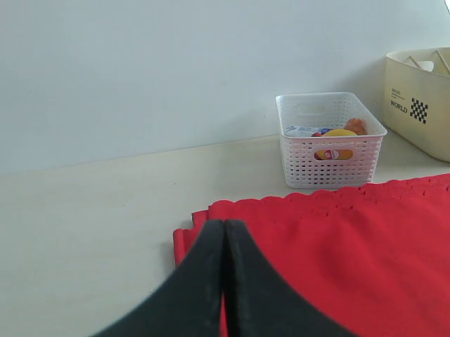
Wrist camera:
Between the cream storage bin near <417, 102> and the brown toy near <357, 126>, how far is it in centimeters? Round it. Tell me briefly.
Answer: It comes to 14 centimetres.
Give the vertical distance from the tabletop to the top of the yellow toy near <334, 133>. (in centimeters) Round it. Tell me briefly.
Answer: It reaches 8 centimetres.
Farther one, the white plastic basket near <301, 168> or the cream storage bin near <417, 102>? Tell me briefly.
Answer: The farther one is the cream storage bin.
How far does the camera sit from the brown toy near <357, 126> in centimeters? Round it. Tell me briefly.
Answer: Estimated at 58 centimetres.
